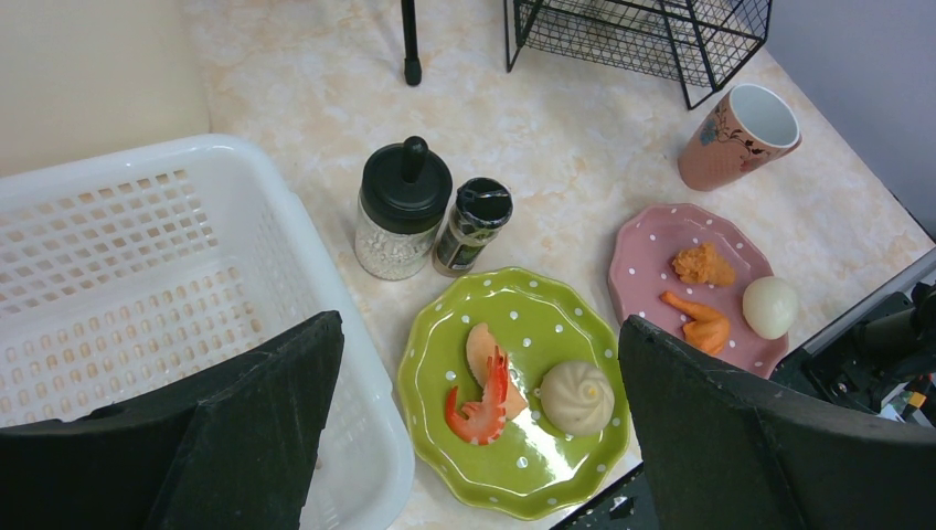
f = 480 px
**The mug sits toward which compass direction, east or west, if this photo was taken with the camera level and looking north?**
East

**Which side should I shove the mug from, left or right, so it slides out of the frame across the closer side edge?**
Left

